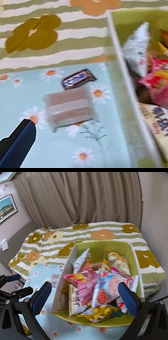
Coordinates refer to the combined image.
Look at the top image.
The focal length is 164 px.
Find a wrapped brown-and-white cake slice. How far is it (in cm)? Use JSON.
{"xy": [70, 106], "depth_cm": 30.5}
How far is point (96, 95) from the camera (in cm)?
36.2
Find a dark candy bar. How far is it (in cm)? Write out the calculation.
Location: (78, 78)
Edges: (61, 85), (92, 73)
Apparent span = sqrt((92 - 61)**2 + (85 - 73)**2) = 33 px
Actual span ~ 7.6 cm
Depth = focal length * actual span / apparent span = 164 * 7.6 / 33 = 37.8 cm
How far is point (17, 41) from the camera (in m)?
0.668
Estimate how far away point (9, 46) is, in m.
0.643
